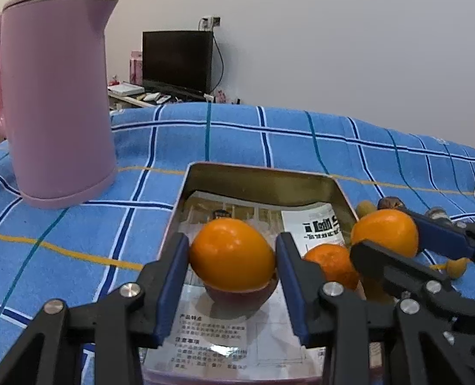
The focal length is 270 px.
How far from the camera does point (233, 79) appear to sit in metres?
1.656

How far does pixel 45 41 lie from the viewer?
158 mm

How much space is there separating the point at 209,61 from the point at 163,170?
1.498 metres

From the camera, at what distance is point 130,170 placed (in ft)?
1.040

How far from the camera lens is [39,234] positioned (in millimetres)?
196

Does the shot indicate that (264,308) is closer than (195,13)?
Yes

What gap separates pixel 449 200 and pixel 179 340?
1.409 ft

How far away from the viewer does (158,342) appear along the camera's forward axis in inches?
2.66

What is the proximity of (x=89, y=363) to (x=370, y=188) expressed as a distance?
0.365m

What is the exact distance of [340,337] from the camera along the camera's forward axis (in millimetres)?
59

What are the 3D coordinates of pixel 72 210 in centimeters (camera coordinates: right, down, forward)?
(-17.5, 2.2, 24.1)

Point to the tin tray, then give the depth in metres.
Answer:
(261,180), 0.268 metres

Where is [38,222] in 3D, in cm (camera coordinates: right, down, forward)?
(-20.1, 3.4, 21.1)

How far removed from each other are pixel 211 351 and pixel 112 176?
0.232m

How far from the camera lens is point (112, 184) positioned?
29.2cm

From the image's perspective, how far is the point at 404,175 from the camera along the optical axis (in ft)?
1.216

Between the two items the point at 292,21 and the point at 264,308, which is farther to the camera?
the point at 292,21

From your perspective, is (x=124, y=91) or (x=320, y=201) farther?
(x=124, y=91)
